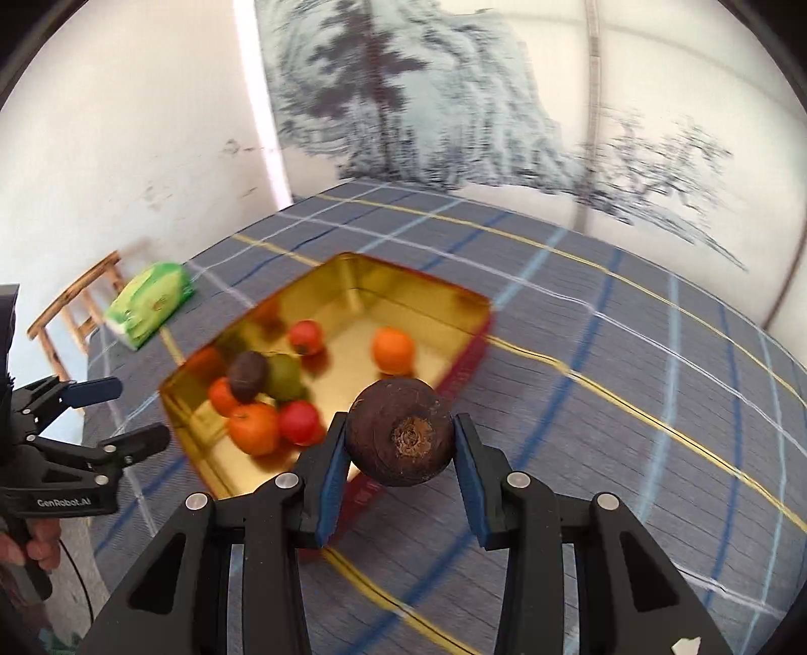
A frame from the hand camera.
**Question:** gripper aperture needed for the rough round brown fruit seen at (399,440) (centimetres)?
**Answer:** 3.8 cm

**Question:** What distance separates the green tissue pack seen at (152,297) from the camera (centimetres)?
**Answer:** 31.7 cm

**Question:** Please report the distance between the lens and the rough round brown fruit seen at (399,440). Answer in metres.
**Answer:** 0.099 m

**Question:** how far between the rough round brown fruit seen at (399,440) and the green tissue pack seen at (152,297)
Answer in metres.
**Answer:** 0.411 m

